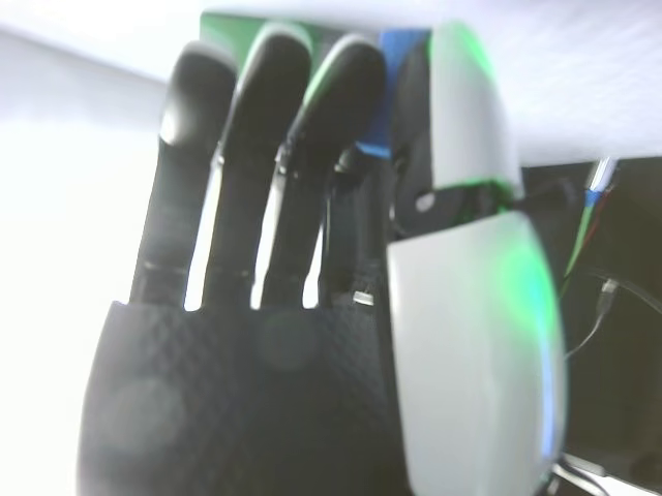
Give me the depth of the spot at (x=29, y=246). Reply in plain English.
About 424 millimeters.
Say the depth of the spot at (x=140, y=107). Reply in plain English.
497 millimeters.
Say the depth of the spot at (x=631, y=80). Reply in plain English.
165 millimeters, roughly.
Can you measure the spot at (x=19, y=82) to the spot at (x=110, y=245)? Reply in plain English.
Around 232 millimeters, point to point.
